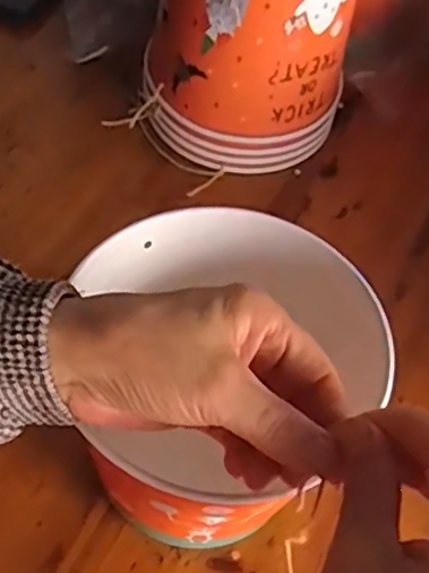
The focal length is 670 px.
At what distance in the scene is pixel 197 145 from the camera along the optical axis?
581 millimetres

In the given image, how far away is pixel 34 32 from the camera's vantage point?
67.6 cm

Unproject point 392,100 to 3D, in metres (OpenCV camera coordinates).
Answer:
(0.154, -0.155, 0.663)

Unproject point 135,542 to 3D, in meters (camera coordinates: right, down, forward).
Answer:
(-0.048, 0.156, 0.387)

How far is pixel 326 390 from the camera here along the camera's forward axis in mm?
266

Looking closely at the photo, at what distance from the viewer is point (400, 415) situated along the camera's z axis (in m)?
0.24

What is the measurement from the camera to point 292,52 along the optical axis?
52.6 cm

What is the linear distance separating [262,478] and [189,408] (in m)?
0.05

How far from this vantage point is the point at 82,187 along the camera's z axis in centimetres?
55.9

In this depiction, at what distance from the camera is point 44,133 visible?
586 millimetres

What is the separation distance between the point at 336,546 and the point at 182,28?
16.41 inches

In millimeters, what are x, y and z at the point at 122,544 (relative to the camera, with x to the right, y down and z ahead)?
(-56, 157, 386)

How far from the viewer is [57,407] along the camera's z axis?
25.5 centimetres

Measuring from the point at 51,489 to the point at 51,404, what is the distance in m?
0.17

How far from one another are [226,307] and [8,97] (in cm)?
43.0

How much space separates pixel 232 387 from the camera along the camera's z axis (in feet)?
0.78
